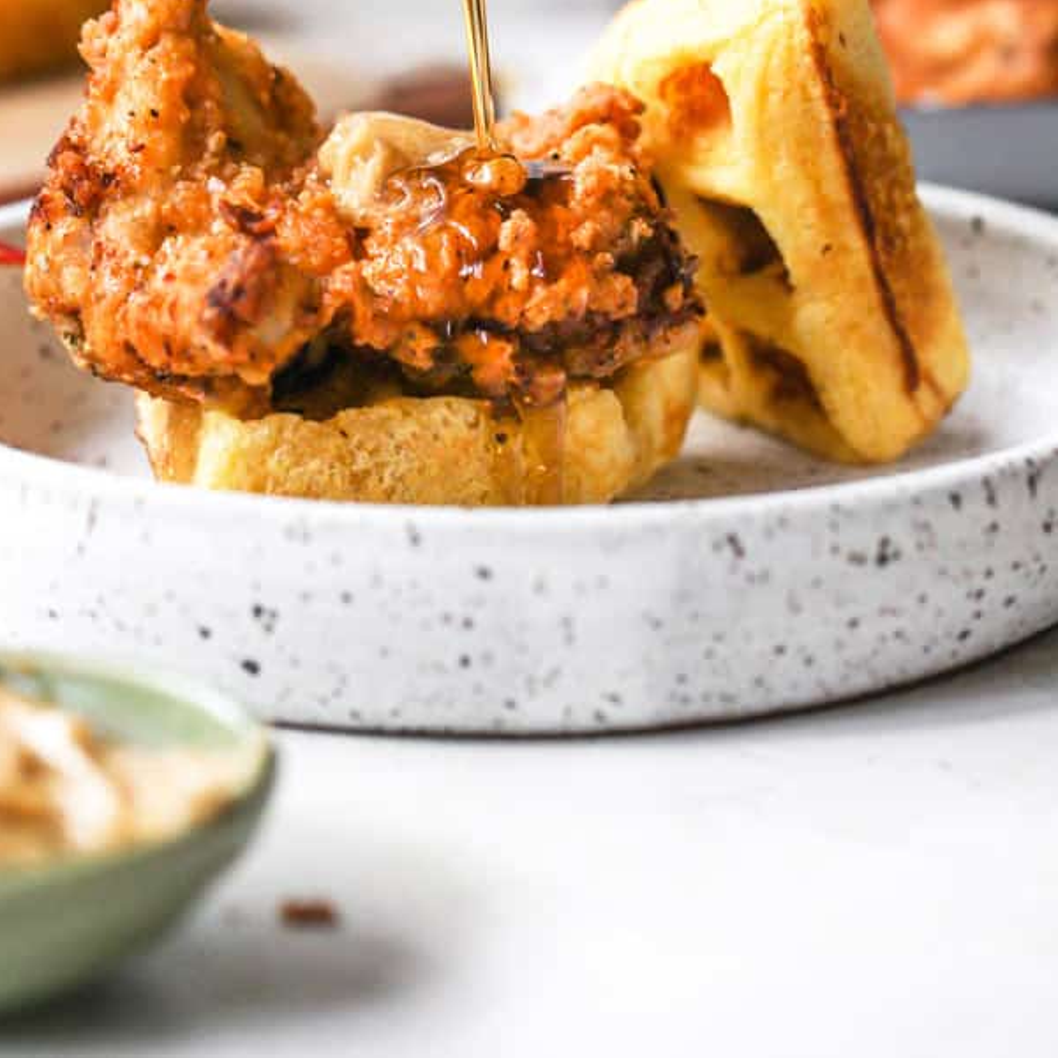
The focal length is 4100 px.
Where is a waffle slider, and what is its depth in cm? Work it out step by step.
Pixel: (358, 275)
Endpoints: (53, 164), (692, 397)
Size in the image = √((692 - 53)² + (397 - 164)²) = 680 px
Physical size ≈ 10.9 cm
Distance = focal length × physical size / size in the image = 4100 × 10.9 / 680 = 65.7 cm
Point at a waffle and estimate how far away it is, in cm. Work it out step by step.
Pixel: (436, 441)
Endpoints: (149, 454), (686, 425)
Size in the image = √((686 - 149)² + (454 - 425)²) = 538 px
Physical size ≈ 8.7 cm
Distance = focal length × physical size / size in the image = 4100 × 8.7 / 538 = 66.3 cm
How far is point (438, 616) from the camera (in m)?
0.605
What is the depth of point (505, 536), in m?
0.599
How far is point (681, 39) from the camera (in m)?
0.704
